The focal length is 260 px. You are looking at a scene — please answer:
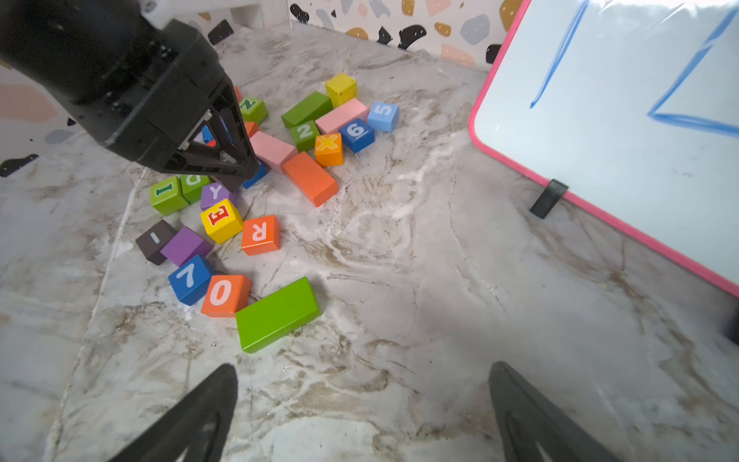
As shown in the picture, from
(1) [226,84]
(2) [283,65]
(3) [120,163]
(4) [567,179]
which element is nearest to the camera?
(1) [226,84]

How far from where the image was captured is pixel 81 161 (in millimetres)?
344

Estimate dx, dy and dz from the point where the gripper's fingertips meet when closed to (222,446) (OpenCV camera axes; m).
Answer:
(-0.048, 0.017, -0.009)

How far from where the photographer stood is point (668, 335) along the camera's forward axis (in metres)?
0.176

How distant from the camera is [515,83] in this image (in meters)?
0.220

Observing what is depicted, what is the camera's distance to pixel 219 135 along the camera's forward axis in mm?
187

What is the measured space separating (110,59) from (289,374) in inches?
7.55

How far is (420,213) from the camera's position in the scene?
0.246 m

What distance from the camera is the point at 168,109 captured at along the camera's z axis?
0.120m

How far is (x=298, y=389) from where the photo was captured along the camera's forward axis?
0.184 m

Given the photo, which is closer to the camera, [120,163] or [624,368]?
[624,368]

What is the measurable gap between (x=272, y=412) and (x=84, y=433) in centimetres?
13.7

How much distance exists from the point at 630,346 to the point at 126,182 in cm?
50.4

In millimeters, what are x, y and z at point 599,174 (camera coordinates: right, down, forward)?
(180, -39, 198)

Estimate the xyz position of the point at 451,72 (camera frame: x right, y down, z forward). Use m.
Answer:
(0.119, -0.199, 0.353)

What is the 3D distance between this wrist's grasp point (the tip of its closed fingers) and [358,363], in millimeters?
101

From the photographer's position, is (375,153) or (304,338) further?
(375,153)

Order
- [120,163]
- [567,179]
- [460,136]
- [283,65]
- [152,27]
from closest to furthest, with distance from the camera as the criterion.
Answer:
[152,27] → [567,179] → [460,136] → [120,163] → [283,65]

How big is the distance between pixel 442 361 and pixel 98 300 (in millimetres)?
304

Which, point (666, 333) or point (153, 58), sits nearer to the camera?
point (153, 58)

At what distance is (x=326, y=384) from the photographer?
18.4 cm

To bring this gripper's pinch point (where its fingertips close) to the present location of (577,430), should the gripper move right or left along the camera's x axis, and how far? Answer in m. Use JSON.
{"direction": "right", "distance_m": 0.052}

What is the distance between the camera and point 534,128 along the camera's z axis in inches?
8.62

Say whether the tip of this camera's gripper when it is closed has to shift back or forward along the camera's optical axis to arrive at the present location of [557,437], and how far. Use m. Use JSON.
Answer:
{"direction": "back", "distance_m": 0.031}

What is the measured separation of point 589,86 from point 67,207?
1.739 ft

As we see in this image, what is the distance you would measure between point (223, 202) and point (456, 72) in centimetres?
33.1

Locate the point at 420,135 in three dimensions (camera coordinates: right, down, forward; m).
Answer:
(0.064, -0.101, 0.299)
